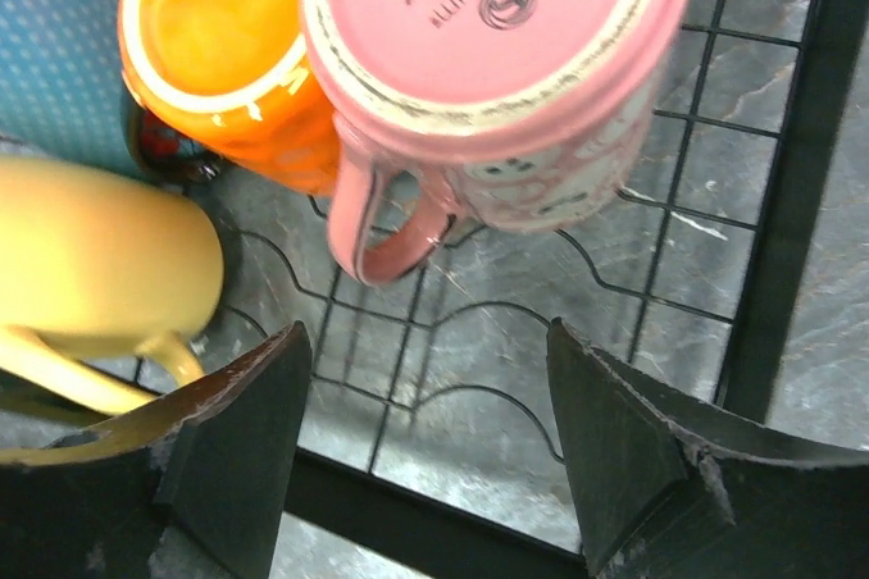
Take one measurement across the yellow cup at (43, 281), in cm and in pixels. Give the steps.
Real span: about 7.8 cm
Endpoints: (20, 376), (73, 164)
Span in pixels = sqrt((73 - 20)^2 + (376 - 164)^2) = 219 px
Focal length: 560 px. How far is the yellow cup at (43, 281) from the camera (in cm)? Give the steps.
Depth = focal length * real span / span in pixels = 560 * 7.8 / 219 = 19.9 cm
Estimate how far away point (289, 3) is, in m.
0.16
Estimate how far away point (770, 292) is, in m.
0.18
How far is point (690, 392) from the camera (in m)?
0.23
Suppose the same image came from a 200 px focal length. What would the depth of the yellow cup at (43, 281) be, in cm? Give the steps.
Depth = focal length * real span / span in pixels = 200 * 7.8 / 219 = 7.1 cm
